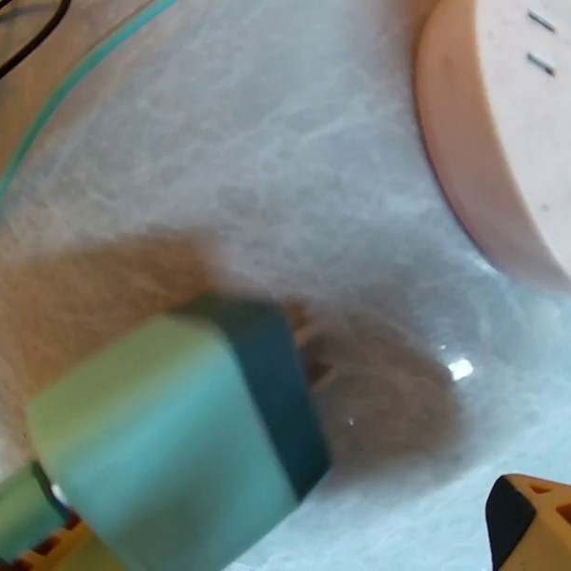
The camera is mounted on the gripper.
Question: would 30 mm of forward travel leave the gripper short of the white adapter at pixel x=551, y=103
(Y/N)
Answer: N

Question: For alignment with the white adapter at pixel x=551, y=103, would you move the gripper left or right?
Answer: right

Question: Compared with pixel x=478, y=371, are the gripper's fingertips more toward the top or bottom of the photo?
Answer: bottom

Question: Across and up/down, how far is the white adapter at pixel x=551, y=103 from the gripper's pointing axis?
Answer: right by 44 mm and up by 92 mm

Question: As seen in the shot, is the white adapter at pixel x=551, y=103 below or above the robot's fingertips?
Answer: above

